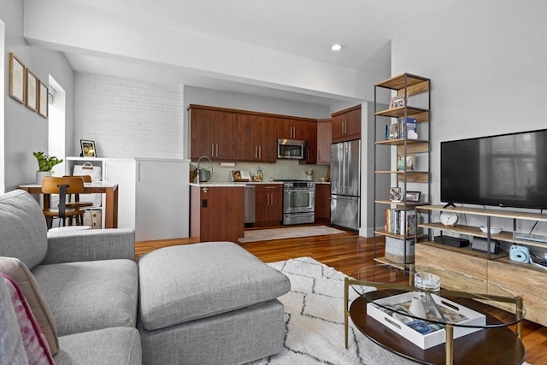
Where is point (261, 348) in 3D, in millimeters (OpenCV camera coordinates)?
(-60, 857, 1502)

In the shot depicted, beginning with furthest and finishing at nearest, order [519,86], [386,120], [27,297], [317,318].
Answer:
[386,120] → [519,86] → [317,318] → [27,297]

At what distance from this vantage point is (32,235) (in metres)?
1.48

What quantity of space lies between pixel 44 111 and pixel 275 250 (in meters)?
3.14

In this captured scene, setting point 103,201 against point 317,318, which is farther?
point 103,201

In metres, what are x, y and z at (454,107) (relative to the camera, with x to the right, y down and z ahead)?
(1.79, -0.75, 2.88)

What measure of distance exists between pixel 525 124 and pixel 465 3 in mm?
1330

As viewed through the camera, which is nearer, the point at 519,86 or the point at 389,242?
the point at 519,86

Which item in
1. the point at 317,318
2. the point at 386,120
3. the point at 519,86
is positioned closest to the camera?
the point at 317,318

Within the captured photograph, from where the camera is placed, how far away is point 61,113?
4.27 metres

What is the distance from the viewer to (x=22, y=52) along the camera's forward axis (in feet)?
8.87

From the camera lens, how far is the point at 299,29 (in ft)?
11.0

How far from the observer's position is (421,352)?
4.15ft

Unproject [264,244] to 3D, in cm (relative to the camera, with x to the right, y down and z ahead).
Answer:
(-13, 90, 426)

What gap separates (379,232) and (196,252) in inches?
85.0

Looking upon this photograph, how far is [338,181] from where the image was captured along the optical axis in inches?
219

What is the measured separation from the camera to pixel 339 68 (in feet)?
14.3

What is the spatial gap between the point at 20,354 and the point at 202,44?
351 cm

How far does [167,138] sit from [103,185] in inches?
109

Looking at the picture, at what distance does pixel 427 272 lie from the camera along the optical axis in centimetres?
180

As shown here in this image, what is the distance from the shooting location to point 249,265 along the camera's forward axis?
5.40 ft

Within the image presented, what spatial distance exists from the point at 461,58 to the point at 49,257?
147 inches

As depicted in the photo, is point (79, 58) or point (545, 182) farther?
point (79, 58)
